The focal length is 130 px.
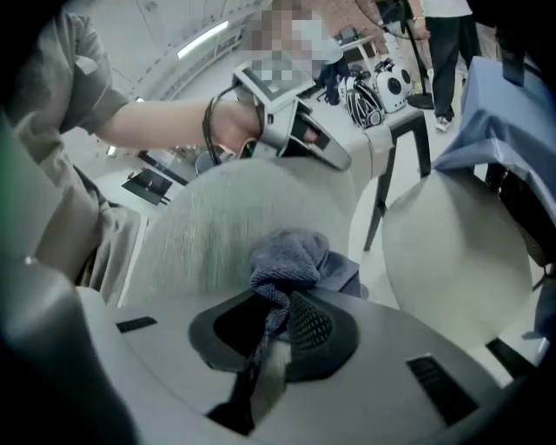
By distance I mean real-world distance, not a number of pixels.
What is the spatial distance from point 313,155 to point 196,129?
0.162 m

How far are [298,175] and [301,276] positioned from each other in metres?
0.115

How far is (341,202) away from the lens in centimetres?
19.5

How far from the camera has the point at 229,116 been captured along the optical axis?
0.129 m

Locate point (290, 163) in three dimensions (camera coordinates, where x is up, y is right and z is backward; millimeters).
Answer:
(66, 14, -151)

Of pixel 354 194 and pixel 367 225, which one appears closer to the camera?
pixel 354 194

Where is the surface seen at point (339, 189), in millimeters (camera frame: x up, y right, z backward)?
(45, 94, -191)

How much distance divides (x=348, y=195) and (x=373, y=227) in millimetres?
359

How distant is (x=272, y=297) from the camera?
74 millimetres

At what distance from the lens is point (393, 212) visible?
28.2 cm

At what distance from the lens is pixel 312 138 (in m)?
0.147

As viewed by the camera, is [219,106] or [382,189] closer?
[219,106]

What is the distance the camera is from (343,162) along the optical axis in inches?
6.63

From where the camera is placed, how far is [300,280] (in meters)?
0.080

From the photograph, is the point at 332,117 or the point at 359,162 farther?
the point at 332,117

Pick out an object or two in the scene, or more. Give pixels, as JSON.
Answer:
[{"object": "cloth", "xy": [292, 255]}]

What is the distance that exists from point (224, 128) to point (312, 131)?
109mm

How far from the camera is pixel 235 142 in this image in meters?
0.151
